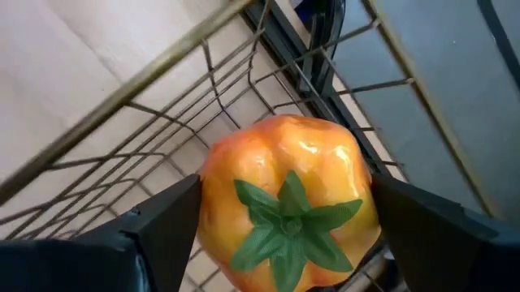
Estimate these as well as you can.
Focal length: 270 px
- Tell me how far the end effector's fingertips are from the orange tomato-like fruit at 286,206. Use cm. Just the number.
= 1.4
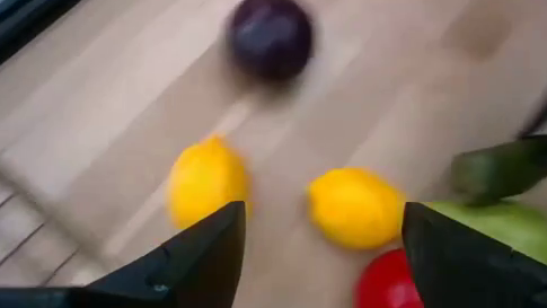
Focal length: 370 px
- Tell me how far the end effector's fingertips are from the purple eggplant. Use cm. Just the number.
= 16.9
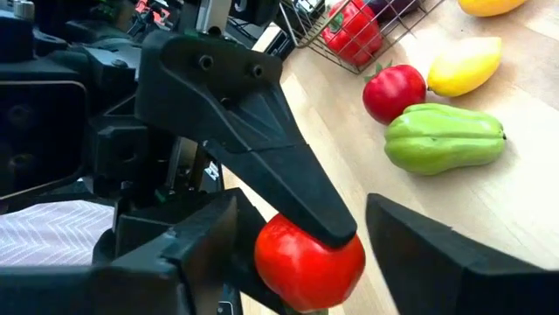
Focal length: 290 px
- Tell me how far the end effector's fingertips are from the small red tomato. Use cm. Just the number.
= 2.8
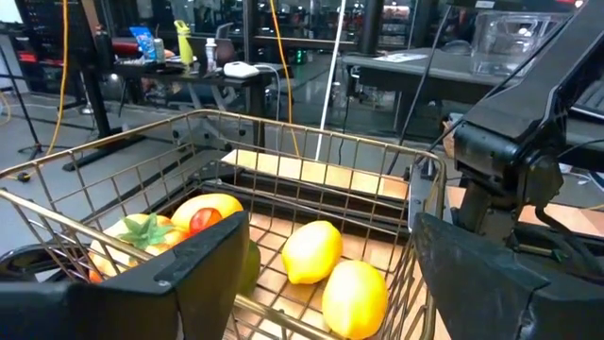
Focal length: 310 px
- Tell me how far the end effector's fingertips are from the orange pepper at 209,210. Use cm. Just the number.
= 20.3
